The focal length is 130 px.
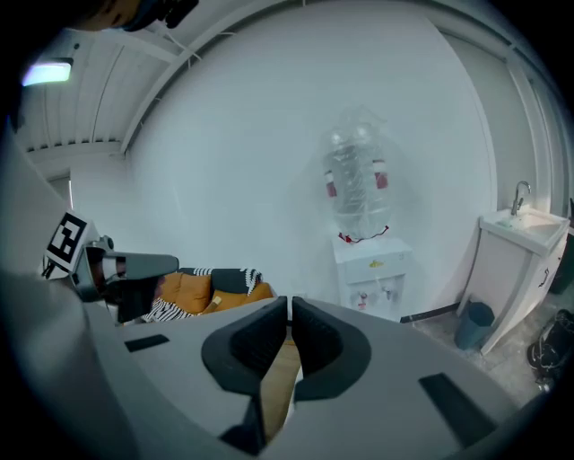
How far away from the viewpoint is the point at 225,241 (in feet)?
3.37

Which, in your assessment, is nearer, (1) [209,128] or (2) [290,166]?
(2) [290,166]

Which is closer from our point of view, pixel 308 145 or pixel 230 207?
pixel 308 145

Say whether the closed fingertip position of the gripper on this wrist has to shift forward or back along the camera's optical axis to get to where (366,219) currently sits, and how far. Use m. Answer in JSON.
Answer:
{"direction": "forward", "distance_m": 0.340}

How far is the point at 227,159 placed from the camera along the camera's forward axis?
2.684ft

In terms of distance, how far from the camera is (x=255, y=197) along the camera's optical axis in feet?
2.74

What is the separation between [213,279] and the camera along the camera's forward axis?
3.622 feet

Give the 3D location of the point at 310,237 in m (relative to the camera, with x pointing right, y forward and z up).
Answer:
(0.131, 0.796, -0.038)

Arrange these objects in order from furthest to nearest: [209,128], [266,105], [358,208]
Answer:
[209,128] → [266,105] → [358,208]

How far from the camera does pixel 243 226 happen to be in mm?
932

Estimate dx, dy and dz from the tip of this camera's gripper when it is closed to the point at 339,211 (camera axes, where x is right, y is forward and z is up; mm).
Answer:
(206, 402, 130)

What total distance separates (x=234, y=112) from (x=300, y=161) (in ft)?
1.95

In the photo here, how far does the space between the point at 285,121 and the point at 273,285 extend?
110.0 centimetres

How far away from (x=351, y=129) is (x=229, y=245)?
3.476ft

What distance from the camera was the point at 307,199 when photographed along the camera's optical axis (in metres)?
0.73

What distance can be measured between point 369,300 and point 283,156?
0.84m

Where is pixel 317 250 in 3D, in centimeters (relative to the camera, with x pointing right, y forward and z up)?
(17.7, 80.4, -11.5)

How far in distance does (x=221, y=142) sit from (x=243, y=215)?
0.55 m

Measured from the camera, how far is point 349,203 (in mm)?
455

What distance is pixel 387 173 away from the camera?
0.40 m

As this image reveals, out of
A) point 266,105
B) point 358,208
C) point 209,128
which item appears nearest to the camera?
point 358,208

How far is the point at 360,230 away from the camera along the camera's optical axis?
0.49m

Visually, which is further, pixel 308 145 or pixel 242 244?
pixel 242 244

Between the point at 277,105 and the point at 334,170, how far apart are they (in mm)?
580

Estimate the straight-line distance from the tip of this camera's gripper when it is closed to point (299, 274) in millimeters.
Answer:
834

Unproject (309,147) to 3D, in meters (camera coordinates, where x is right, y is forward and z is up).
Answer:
(0.112, 0.647, 0.443)

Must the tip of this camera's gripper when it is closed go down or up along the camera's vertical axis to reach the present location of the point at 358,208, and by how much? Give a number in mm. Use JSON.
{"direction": "up", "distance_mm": 132}
